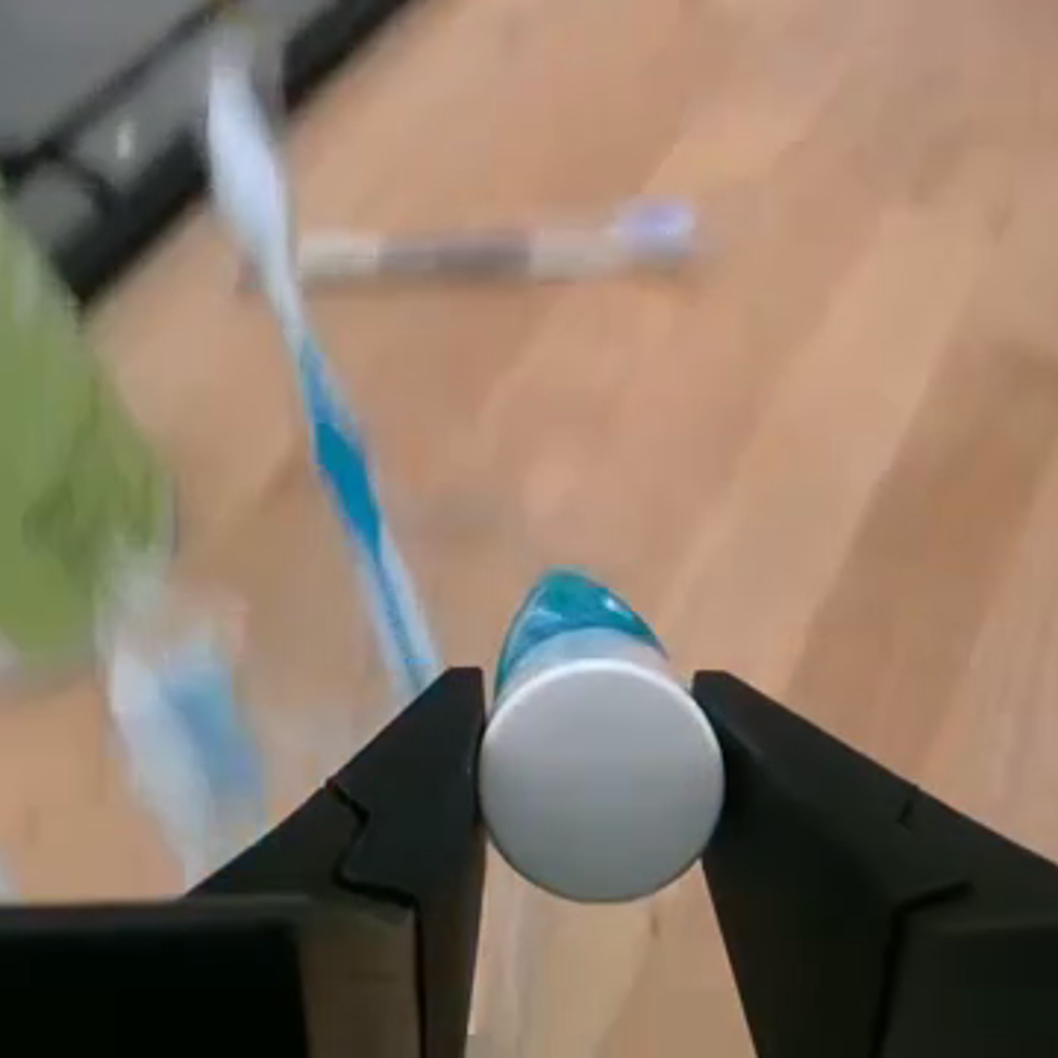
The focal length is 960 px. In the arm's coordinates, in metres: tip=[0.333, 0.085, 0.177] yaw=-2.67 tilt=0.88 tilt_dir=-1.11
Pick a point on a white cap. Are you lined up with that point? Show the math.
White cap: pixel (598, 759)
Spot straight below the gripper: (586, 704)
Offset right in the image ≈ -0.001 m
Offset up in the image ≈ -0.013 m
Image right, in the arm's axes = (cos(yaw), sin(yaw)) = (cos(-2.67), sin(-2.67)) = (-0.891, -0.454)
Image up, in the arm's axes = (-sin(yaw), cos(yaw)) = (0.454, -0.891)
Move = offset right * image right + offset up * image up = -0.001 * (-0.891, -0.454) + (-0.013) * (0.454, -0.891) = (-0.005, 0.012) m
Goal = tip + move = (0.333, 0.085) + (-0.005, 0.012) = (0.328, 0.097) m
Distance to move = sqrt((-0.005)^2 + 0.012^2) = 0.013 m
Lined up (within 0.02 m)? 0.013 < 0.02, so yes
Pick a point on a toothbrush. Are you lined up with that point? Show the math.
Toothbrush: pixel (239, 148)
Spot straight below the gripper: (586, 704)
Offset right in the image ≈ -0.065 m
Offset up in the image ≈ 0.133 m
Image right, in the arm's axes = (cos(yaw), sin(yaw)) = (cos(-2.67), sin(-2.67)) = (-0.891, -0.454)
Image up, in the arm's axes = (-sin(yaw), cos(yaw)) = (0.454, -0.891)
Move = offset right * image right + offset up * image up = -0.065 * (-0.891, -0.454) + 0.133 * (0.454, -0.891) = (0.118, -0.089) m
Goal = tip + move = (0.333, 0.085) + (0.118, -0.089) = (0.451, -0.004) m
Distance to move = sqrt(0.118^2 + (-0.089)^2) = 0.148 m
Lined up (within 0.02 m)? 0.148 >= 0.02, so no
